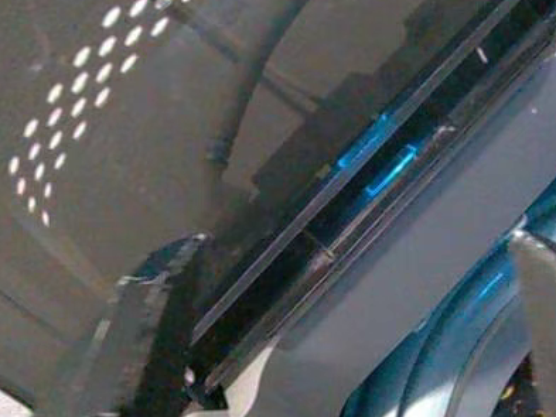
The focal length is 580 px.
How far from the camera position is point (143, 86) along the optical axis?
250mm

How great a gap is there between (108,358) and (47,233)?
0.194m

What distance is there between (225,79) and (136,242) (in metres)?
0.086

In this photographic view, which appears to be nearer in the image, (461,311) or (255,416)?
(255,416)

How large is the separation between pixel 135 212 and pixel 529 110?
0.200 m

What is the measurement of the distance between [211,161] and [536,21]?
0.178 m

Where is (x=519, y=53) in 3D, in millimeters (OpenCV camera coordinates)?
(122, -78, 282)

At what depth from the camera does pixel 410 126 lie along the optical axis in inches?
11.22

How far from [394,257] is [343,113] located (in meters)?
0.077

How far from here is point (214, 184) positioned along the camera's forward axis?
27.3 centimetres

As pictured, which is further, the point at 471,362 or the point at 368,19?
the point at 471,362

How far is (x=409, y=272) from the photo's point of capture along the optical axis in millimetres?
297

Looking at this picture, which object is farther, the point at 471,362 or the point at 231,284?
the point at 471,362

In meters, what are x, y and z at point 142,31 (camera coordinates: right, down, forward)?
(-0.058, -0.076, 0.243)

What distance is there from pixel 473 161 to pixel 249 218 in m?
0.115

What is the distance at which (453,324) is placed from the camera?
1.263ft

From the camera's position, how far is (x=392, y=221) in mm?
284

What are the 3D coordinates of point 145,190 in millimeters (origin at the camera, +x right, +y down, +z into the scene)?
(-61, -8, 263)

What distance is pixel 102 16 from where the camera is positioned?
0.237m

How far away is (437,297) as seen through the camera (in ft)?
1.030

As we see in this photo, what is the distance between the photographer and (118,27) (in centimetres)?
24.0
